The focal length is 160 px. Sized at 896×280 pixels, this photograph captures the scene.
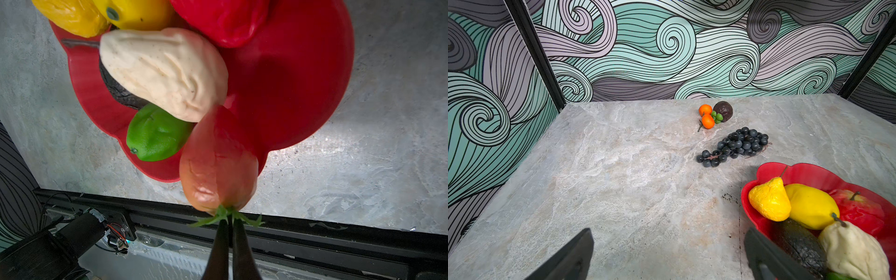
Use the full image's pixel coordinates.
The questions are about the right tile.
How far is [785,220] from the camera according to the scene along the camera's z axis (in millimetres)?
246

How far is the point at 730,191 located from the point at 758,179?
0.207 feet

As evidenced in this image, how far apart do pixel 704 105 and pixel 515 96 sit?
548 millimetres

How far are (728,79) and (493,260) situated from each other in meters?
0.769

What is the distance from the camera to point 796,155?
0.408m

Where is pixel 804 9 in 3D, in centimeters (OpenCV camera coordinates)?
(44.6, -41.4, 51.8)

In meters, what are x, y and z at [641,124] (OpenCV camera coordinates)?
(-0.088, -0.058, 0.503)

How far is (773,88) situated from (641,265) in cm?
76.6

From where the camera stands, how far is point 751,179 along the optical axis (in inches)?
13.91

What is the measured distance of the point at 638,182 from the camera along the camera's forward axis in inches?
13.60

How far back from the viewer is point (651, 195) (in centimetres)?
32.2

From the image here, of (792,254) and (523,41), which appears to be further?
(523,41)

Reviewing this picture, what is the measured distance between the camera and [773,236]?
0.804 ft

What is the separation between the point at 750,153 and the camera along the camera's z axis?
382mm

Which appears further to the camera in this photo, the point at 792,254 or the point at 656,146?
the point at 656,146

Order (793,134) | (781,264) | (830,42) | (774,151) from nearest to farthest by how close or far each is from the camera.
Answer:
(781,264)
(774,151)
(793,134)
(830,42)

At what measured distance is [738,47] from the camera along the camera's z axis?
0.571 m
